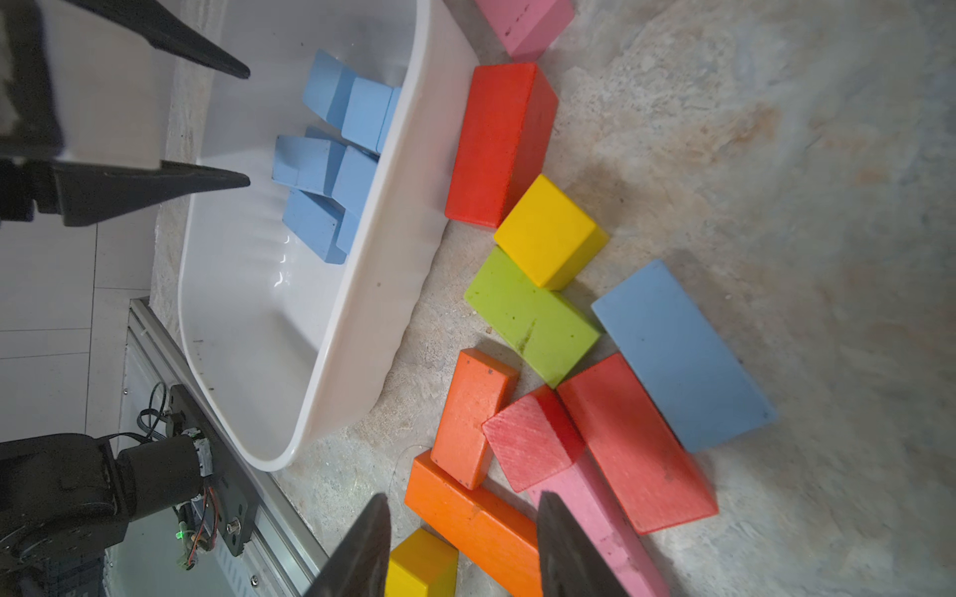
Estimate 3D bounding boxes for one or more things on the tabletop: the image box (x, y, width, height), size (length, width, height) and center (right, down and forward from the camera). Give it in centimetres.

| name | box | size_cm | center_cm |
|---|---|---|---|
| yellow block | [494, 175, 115, 116] | [3.3, 3.0, 3.0] | [3.3, -2.2, 14.5] |

